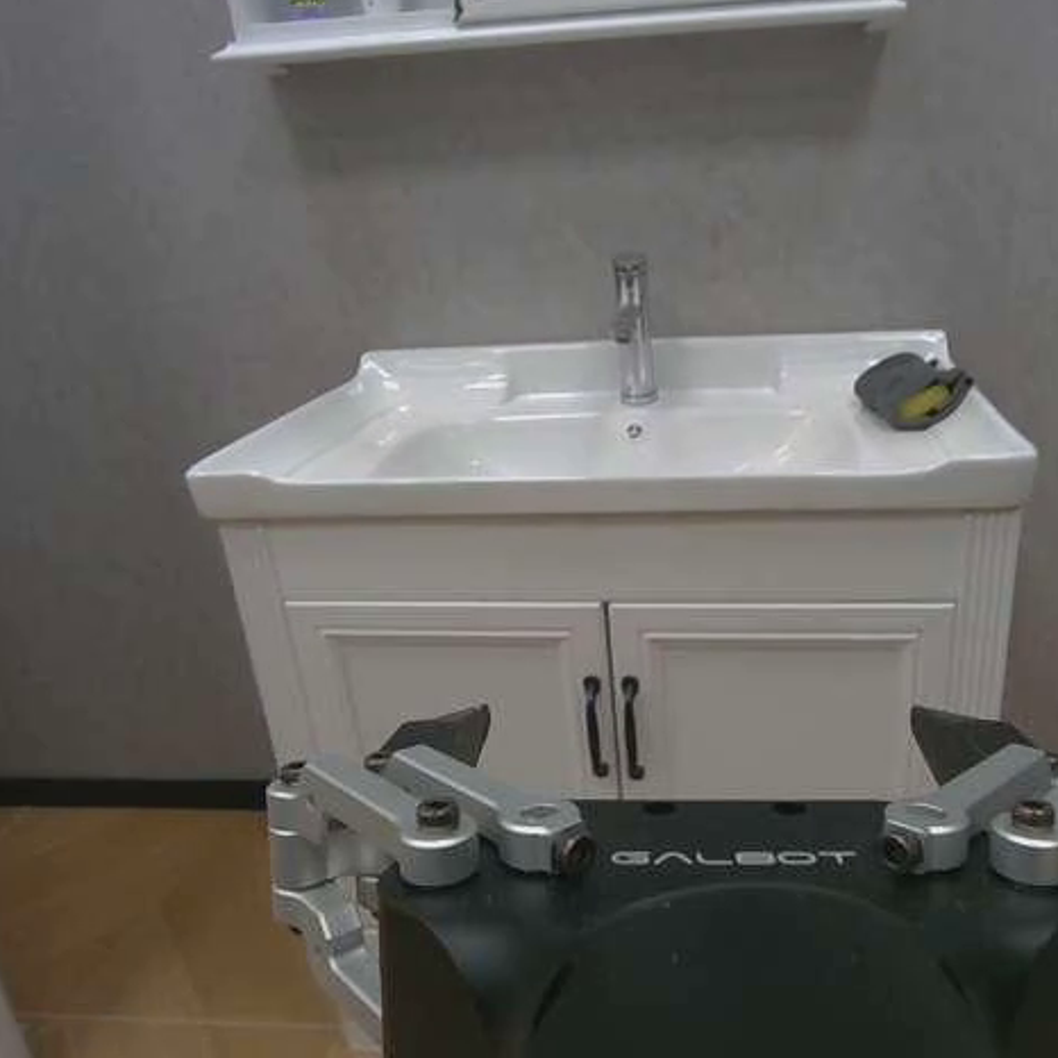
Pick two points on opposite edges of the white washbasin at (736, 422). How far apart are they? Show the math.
Physical size ~ 78.7 cm
Edge pixels: (259, 430), (1001, 419)
Apparent size = sqrt((1001 - 259)**2 + (430 - 419)**2) = 742 px
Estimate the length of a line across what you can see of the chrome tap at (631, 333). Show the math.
Physical size ~ 19.1 cm
Edge pixels: (625, 255), (638, 404)
Apparent size = sqrt((638 - 625)**2 + (404 - 255)**2) = 150 px
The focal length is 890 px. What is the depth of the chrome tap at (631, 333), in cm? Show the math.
Depth = focal length * physical size / apparent size = 890 * 19.1 / 150 = 113.3 cm
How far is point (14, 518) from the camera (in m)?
1.40
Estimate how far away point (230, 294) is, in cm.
124.1
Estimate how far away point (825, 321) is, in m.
1.19
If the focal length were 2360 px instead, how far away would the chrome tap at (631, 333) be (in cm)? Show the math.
Depth = focal length * physical size / apparent size = 2360 * 19.1 / 150 = 300.5 cm
